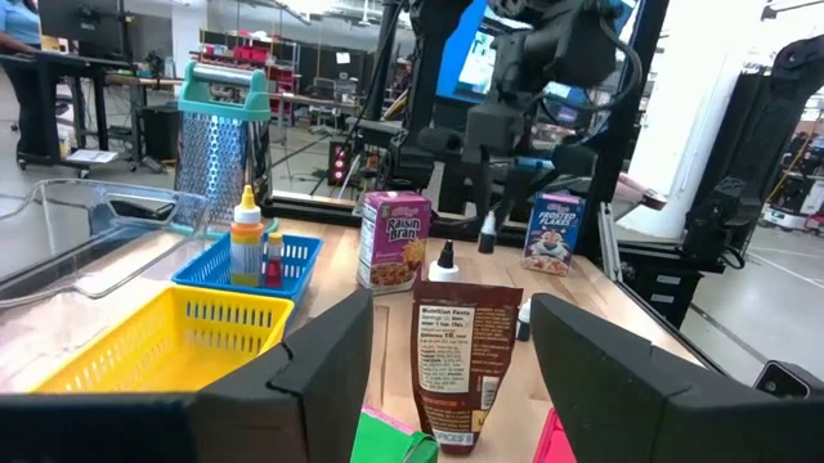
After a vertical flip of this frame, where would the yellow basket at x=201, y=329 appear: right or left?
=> left
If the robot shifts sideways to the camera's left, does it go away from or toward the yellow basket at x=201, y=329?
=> toward
